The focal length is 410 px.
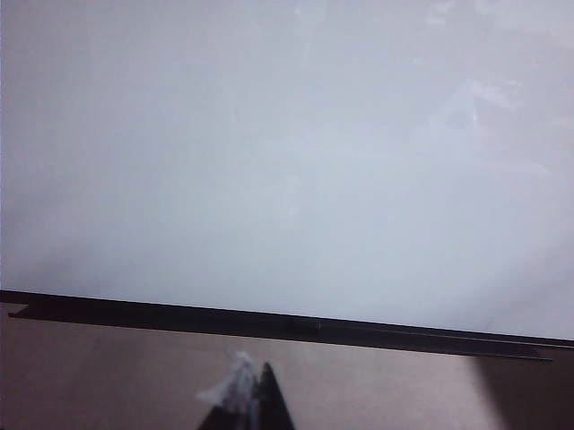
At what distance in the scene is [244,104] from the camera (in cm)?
37.3

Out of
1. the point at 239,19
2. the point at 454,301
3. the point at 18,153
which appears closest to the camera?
the point at 239,19

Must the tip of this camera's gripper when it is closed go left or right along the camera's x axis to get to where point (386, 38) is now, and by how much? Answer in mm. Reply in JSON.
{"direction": "right", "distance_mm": 87}

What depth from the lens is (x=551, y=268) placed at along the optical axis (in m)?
0.463

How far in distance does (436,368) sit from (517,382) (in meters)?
0.281

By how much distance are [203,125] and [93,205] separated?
0.473 feet

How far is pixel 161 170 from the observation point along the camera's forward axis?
0.401m

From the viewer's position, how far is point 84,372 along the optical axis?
4.078ft

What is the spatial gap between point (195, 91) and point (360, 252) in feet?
0.778

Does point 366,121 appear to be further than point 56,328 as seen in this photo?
No

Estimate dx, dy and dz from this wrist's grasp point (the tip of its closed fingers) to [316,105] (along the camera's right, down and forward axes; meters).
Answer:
(0.029, -0.140, 0.279)

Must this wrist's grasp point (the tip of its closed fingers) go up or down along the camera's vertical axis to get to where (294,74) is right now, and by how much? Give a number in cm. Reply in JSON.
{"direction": "up", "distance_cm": 16.3}

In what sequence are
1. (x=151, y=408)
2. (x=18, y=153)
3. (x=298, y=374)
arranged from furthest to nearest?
(x=298, y=374), (x=151, y=408), (x=18, y=153)

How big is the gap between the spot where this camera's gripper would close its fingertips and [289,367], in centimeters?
134.5

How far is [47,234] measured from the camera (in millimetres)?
430

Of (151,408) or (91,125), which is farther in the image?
(151,408)

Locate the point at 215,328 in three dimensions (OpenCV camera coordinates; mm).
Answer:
(-90, 128, 465)

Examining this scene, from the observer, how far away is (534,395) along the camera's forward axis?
136.6cm

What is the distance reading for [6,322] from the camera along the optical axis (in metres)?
1.379

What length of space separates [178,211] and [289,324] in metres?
0.184

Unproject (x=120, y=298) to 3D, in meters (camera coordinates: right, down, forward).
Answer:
(-0.200, 0.095, 0.470)

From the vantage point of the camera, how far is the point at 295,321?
0.483m

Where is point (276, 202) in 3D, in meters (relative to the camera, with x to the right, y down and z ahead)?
(-0.019, -0.015, 0.419)

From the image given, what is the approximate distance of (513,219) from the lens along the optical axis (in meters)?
0.434

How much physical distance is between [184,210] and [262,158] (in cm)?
10.0

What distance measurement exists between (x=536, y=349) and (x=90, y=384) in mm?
1186

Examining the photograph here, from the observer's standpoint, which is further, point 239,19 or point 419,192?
point 419,192
